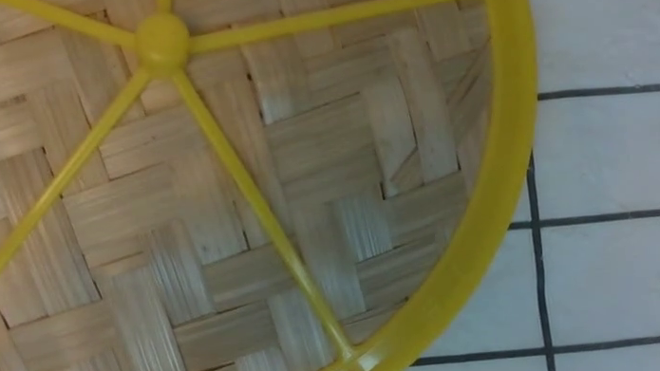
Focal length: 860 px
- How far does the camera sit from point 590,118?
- Approximately 10.9 in.
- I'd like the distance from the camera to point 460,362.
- Approximately 10.3 in.
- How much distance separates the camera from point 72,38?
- Approximately 8.5 in.
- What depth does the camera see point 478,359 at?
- Approximately 10.4 in.
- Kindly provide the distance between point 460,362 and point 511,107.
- Approximately 3.0 in.
